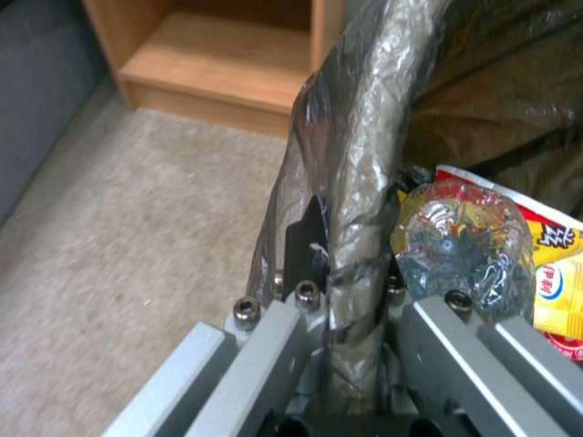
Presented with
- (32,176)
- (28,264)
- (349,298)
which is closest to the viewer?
(349,298)

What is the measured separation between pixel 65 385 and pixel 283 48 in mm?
538

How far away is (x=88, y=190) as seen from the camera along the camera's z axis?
1.684 feet

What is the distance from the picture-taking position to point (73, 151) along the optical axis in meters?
0.551

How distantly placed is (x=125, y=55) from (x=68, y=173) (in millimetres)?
192

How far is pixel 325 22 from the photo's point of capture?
0.454 metres

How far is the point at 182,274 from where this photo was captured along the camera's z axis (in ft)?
1.476

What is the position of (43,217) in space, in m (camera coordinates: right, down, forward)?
(-0.410, -0.005, 0.486)

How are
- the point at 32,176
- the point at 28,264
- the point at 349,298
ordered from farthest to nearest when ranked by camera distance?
the point at 32,176
the point at 28,264
the point at 349,298

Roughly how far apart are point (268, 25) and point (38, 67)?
41.0 cm

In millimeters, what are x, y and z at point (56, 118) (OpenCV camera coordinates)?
(-432, -144, 542)

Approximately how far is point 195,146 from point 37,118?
262 millimetres

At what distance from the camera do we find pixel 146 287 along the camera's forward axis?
0.440 metres

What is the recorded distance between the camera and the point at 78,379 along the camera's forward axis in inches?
15.00

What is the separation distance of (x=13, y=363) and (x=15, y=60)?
0.334 m

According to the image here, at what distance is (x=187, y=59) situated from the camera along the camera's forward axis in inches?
22.24

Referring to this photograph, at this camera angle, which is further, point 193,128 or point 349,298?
point 193,128

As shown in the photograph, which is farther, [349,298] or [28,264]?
[28,264]

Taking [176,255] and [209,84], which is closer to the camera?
[176,255]

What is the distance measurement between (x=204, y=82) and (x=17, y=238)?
1.168 feet

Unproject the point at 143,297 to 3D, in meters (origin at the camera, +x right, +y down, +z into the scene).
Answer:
(-0.215, 0.084, 0.433)

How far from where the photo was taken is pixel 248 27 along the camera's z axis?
2.009 feet

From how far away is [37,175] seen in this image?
524 millimetres
